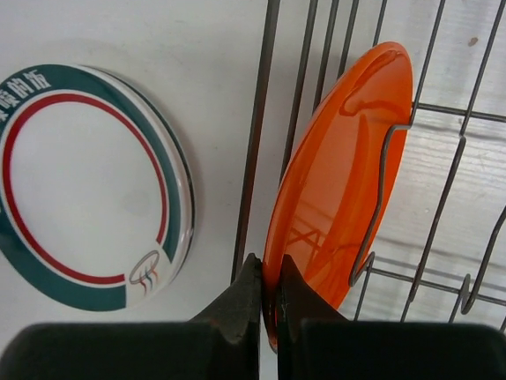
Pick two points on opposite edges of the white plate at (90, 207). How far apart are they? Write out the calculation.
Real size ≈ 19.1 cm
Edges: (89, 71), (89, 309)
Size in pixels = 309 − 71 = 238 px
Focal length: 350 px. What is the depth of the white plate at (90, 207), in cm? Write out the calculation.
Distance = focal length × real size / size in pixels = 350 × 19.1 / 238 = 28.1 cm
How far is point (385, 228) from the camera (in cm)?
24.4
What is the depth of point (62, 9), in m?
0.264
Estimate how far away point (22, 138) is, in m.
0.281
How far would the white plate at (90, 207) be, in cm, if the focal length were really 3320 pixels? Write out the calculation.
Distance = focal length × real size / size in pixels = 3320 × 19.1 / 238 = 266.4 cm
